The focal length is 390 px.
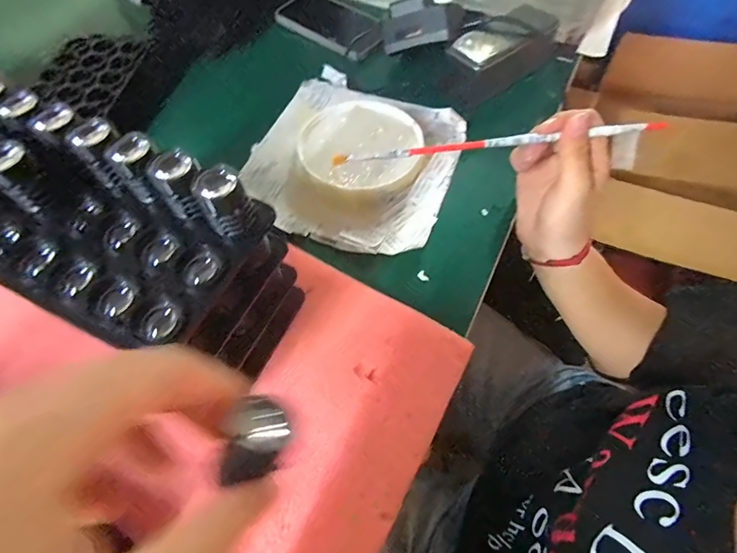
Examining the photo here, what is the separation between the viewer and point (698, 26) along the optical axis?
958 millimetres

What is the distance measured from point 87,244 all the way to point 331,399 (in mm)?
171

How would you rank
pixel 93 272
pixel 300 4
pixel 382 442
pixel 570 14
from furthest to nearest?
1. pixel 300 4
2. pixel 570 14
3. pixel 382 442
4. pixel 93 272

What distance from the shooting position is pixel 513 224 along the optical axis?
355 millimetres

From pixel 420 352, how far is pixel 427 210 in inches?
5.40

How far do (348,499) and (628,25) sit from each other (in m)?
1.30

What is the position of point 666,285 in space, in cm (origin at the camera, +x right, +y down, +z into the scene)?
(63.9, 2.0, 83.3)

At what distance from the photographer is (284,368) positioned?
0.890 ft

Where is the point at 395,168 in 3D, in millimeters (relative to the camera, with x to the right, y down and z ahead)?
(26, -102, 367)

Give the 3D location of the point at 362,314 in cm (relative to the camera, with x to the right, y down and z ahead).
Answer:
(-0.4, 2.9, 29.5)

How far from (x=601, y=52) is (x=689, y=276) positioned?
58.1 centimetres

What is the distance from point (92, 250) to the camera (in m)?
0.21

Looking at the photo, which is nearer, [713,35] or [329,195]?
[329,195]

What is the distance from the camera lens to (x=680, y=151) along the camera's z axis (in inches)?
42.51

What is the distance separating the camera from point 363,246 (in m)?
0.33

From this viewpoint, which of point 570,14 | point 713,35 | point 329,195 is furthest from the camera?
point 713,35

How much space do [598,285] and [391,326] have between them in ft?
0.69

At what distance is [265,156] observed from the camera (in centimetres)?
38.7

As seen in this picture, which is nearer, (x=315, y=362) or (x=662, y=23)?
(x=315, y=362)

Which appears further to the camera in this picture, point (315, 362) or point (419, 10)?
point (419, 10)

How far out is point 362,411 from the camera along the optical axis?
0.26m

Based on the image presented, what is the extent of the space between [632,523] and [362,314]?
0.23 m

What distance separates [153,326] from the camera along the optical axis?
18.7 cm
